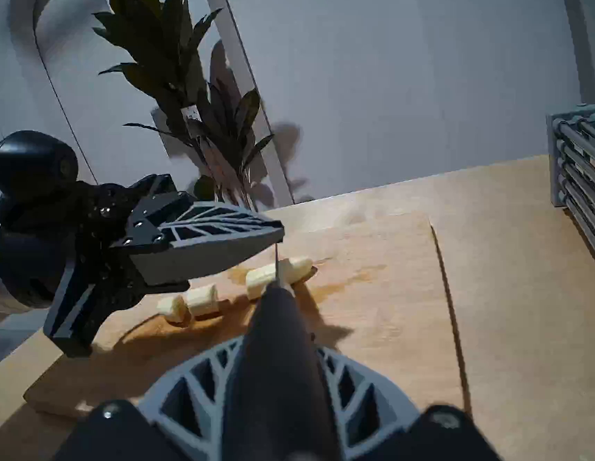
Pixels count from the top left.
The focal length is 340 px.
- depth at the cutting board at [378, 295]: 24.5 centimetres.
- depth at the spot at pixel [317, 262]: 32.3 centimetres.
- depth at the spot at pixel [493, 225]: 32.0 centimetres.
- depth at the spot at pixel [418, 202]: 42.9 centimetres.
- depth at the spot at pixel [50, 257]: 17.4 centimetres.
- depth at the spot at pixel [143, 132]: 188.7 centimetres.
